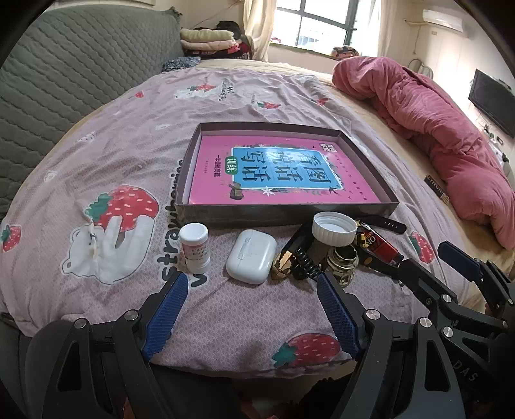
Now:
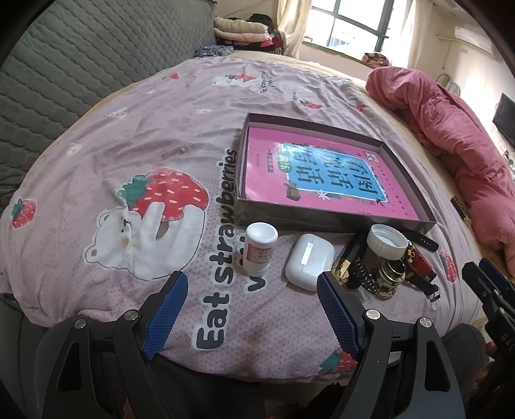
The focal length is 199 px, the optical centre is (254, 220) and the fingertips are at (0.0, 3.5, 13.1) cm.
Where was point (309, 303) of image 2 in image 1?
[251, 296]
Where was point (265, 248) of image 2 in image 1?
[195, 245]
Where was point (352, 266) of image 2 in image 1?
[294, 256]
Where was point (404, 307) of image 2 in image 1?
[365, 295]
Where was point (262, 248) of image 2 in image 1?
[193, 246]
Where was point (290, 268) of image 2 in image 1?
[229, 263]
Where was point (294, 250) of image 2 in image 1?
[234, 246]
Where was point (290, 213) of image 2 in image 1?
[233, 212]
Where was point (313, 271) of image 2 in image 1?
[251, 265]
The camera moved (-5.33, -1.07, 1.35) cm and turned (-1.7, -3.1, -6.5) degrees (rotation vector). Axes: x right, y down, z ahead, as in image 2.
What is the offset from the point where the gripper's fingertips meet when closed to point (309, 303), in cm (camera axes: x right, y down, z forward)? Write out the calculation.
Match in image 1: (251, 296)
Lens distortion: too large to triangulate
Depth by eye ≈ 17.4 cm
Right of the camera ≈ 5.3 cm
Down from the camera ≈ 7.9 cm
Offset = (right, down, depth) - fingertips = (5.3, 7.9, 17.4) - (0.0, 3.5, 13.1) = (5.3, 4.4, 4.3) cm
Is that point where the fingertips would close? no
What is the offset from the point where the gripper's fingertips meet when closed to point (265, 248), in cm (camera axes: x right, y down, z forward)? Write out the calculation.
Match in image 1: (195, 245)
Lens distortion: small
Corrected for the turn = (195, 245) rotated by (1.7, 3.1, 6.5) degrees = (205, 233)
Shift in x = 205 - 265 = -60 px
Pixels from centre = 205 - 254 = -49 px
Depth = (focal length * move right - pixels from centre * move ahead) / shift = (199 * (-5.33) - (-49) * 1.35) / (-60) = (-1060.67 - (-66.15)) / (-60) = -994.52 / (-60) = 16.6 cm
Right of the camera = (x - centre x) * depth / focal length = (265 - 254) * 16.6 / 199 = 0.9 cm
Down from the camera = (y - centre y) * depth / focal length = (248 - 220) * 16.6 / 199 = 2.3 cm
Offset = (right, down, depth) - fingertips = (0.9, 2.3, 16.6) - (0.0, 3.5, 13.1) = (0.9, -1.2, 3.5) cm
Is that point where the fingertips would close? no
